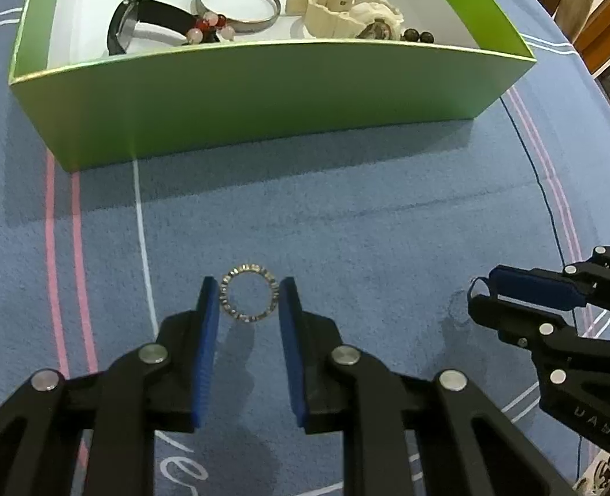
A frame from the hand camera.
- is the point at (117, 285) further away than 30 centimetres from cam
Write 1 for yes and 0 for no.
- 0
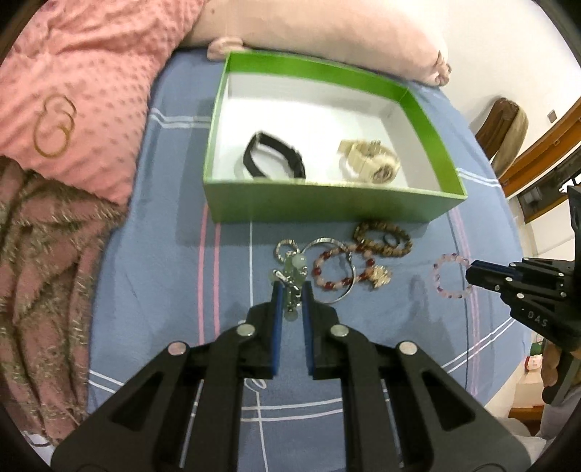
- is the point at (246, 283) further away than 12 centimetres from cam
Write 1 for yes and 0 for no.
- 1
